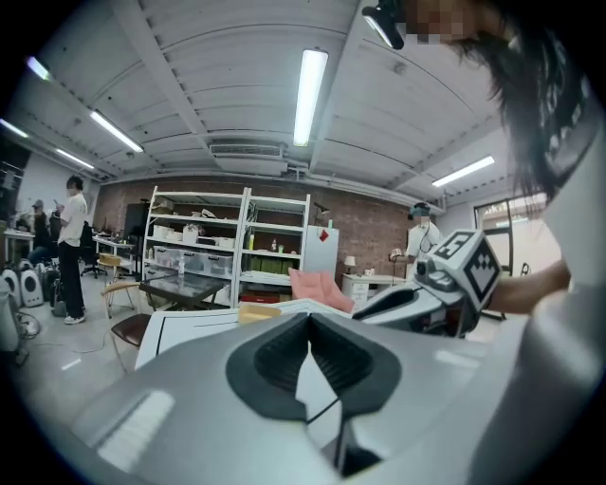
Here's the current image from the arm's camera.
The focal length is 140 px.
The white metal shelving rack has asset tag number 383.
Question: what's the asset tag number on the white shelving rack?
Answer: 383

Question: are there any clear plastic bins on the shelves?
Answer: Yes, there are clear bins on a lower shelf of the white rack.

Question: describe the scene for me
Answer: A workshop or lab-style room seen through a fisheye lens, with gripper jaws in the foreground and a second device carrying a black-and-white marker to the right. White metal shelves with bins and other items stand at the back. A few people are around the room, including one close by at the right edge.

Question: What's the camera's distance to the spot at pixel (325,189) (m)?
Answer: 3.23 m.

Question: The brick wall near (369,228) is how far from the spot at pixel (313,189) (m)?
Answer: 1.65 m.

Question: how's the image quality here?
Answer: Soft and slightly hazy, dark fisheye edges

